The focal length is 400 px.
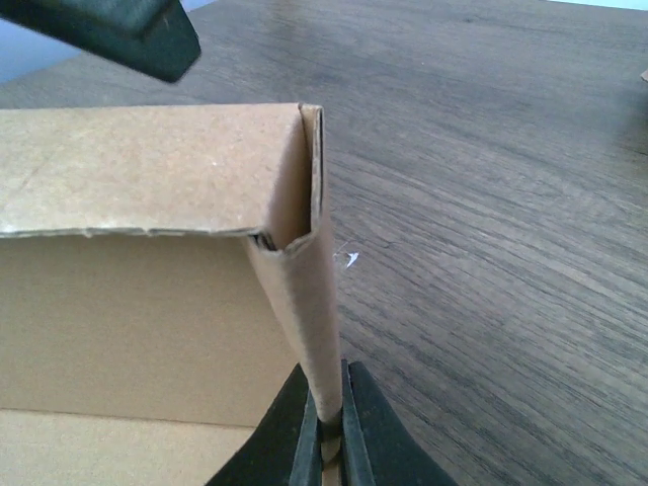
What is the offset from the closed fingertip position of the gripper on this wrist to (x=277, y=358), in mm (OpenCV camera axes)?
(-14, -2, 16)

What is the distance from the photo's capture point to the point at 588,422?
14.9 centimetres

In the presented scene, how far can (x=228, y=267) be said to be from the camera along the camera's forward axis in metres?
0.083

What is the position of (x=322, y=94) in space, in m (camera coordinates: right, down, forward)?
(0.000, -0.133, 0.353)

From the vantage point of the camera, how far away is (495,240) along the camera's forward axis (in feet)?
0.707

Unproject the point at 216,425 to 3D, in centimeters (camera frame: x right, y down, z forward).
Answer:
(-4.1, 7.1, 15.1)

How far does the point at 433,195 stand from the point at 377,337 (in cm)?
10.6

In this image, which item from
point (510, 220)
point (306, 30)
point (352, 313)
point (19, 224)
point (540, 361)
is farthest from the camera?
point (306, 30)

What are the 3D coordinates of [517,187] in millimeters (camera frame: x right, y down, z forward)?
(121, -34, 242)

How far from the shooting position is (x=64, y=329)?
0.108m

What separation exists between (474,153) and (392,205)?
77 mm

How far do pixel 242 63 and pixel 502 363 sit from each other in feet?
1.278

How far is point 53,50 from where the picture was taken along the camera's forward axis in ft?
1.729

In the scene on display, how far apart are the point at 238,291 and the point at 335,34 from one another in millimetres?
441

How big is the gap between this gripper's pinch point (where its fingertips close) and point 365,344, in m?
0.089

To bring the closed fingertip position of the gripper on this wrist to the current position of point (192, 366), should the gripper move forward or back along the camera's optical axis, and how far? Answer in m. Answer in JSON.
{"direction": "forward", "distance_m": 0.023}

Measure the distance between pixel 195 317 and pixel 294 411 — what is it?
0.137ft

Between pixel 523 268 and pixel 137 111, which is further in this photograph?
pixel 523 268

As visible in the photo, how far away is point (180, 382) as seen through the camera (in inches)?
5.00

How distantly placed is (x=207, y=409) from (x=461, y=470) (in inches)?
3.74

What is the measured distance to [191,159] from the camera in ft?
0.180

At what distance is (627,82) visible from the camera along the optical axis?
311 millimetres

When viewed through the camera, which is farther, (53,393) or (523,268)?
(523,268)

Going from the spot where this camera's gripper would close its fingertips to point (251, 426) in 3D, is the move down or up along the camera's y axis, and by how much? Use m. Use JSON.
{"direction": "down", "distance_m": 0.036}

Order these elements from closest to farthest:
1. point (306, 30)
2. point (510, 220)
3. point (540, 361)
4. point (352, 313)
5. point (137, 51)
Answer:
point (137, 51) < point (540, 361) < point (352, 313) < point (510, 220) < point (306, 30)

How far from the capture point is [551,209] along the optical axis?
227 mm
